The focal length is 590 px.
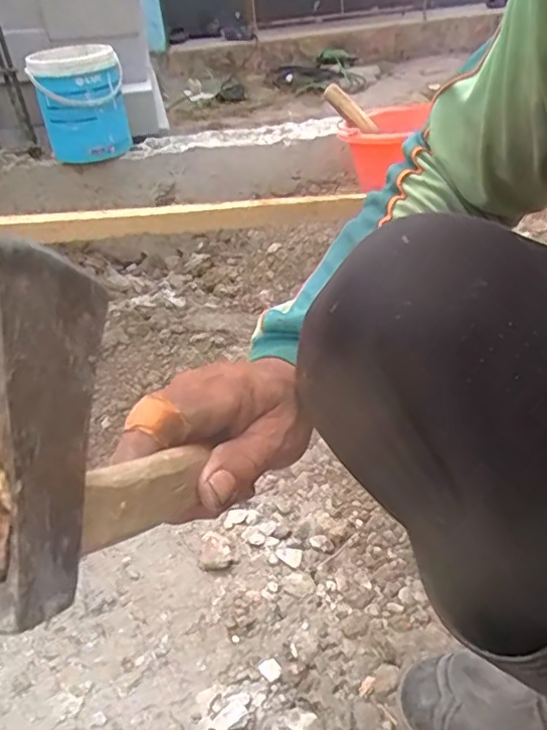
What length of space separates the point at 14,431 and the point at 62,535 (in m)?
0.039

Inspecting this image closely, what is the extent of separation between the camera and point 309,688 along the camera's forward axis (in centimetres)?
55.5

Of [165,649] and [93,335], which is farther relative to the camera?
[165,649]

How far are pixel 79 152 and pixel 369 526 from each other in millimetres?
974

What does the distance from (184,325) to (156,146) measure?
1.874 ft

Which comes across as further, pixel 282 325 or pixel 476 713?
pixel 476 713

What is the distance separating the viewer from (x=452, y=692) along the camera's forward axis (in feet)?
1.621

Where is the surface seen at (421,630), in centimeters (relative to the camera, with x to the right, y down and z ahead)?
(15.0, 26.9, 58.7)

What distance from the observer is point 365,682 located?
551mm

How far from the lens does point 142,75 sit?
1412 mm

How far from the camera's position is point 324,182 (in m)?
1.355

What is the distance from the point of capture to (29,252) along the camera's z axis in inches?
6.55

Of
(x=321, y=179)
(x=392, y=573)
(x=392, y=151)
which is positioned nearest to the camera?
(x=392, y=573)

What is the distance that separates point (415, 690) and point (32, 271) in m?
0.491

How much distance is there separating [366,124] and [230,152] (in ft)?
1.135

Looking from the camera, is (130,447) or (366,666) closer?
(130,447)

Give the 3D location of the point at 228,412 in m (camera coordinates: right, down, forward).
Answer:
(-0.023, 0.025, 0.302)

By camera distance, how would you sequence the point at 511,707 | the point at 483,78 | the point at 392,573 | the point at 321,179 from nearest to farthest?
the point at 483,78 → the point at 511,707 → the point at 392,573 → the point at 321,179

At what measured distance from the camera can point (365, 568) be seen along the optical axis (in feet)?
2.143

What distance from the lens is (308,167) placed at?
1.355 meters

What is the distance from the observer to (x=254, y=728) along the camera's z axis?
525 millimetres

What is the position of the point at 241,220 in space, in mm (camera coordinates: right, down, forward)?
(-53, -242, 994)

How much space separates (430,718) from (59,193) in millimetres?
1203
